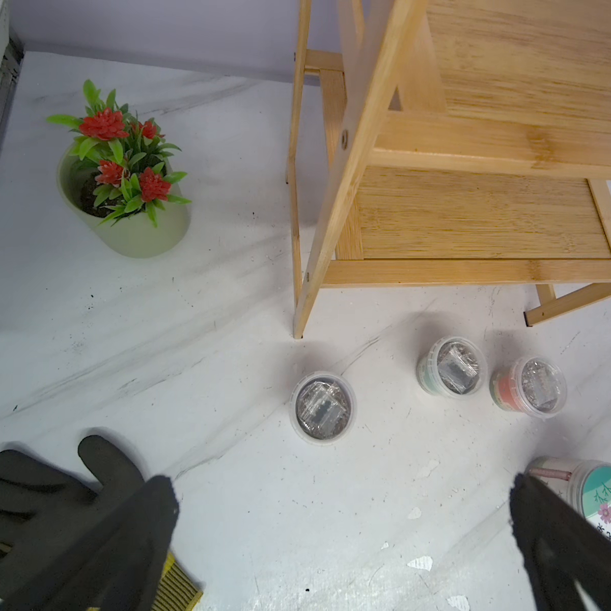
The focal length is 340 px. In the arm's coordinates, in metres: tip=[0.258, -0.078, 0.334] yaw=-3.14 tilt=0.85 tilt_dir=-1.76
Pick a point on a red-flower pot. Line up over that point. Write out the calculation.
Red-flower pot: pixel (120, 180)
Spot straight below the gripper: (287, 454)
Gap right in the picture: about -0.164 m
Gap up in the picture: about 0.214 m
Picture right, in the arm's axes = (cos(yaw), sin(yaw)) = (cos(-3.14), sin(-3.14)) = (-1.000, -0.002)
Picture up, in the arm's axes = (-sin(yaw), cos(yaw)) = (0.002, -1.000)
Move = gap right * picture right + gap up * picture up = -0.164 * (-1.000, -0.002) + 0.214 * (0.002, -1.000) = (0.164, -0.214) m
Goal = tip + move = (0.258, -0.078) + (0.164, -0.214) = (0.422, -0.292) m
Length of the move = sqrt(0.164^2 + (-0.214)^2) = 0.270 m
Lined up already (within 0.02 m)? 0.270 >= 0.02, so no
